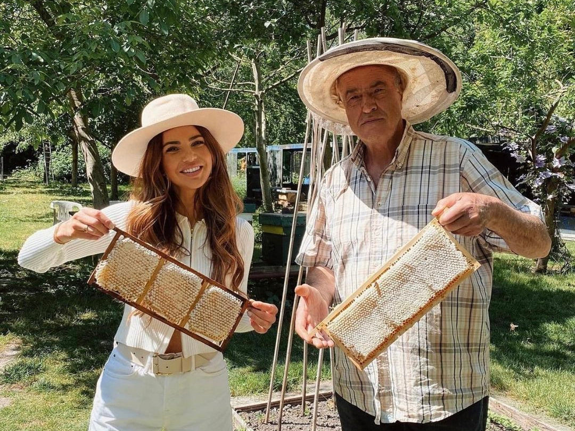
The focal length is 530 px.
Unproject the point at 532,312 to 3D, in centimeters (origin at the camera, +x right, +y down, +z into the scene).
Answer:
(377, 150, 816)

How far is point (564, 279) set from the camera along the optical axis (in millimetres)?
10266

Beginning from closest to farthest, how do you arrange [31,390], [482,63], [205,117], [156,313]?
[156,313]
[205,117]
[31,390]
[482,63]

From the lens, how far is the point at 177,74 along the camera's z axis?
7.43 meters

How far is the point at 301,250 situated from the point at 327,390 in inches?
108

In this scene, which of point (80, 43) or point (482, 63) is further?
point (482, 63)

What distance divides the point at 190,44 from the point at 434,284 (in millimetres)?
6772

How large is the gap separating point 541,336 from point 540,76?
6.44 m

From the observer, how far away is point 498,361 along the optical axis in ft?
20.1

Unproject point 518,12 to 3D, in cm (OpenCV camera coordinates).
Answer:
(429, -377, 983)

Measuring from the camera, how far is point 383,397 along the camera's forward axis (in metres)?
2.33

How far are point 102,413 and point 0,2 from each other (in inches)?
231

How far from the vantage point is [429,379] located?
7.38 ft

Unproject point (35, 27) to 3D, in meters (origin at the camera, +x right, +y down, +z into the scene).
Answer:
(-3.73, -2.78, 7.83)

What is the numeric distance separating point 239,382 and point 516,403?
2.70 m

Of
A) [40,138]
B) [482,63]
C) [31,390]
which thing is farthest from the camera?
[482,63]

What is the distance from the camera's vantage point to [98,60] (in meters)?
5.63

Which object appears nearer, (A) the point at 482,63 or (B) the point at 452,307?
(B) the point at 452,307

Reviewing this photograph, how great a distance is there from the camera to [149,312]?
219 cm

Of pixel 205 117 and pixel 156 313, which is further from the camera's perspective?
pixel 205 117

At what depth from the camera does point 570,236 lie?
16359 mm

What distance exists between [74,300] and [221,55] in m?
4.67

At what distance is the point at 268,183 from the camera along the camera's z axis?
1667 cm
